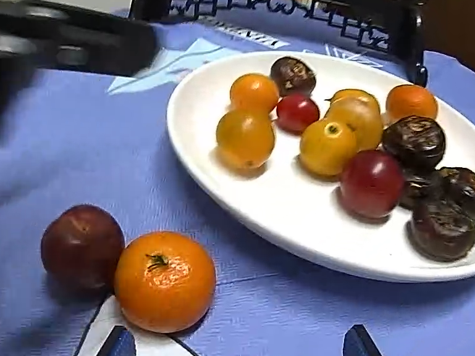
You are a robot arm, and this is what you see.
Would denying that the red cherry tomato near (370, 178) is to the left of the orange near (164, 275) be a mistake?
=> no
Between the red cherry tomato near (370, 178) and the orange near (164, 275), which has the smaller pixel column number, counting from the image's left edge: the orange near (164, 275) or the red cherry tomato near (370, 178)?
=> the orange
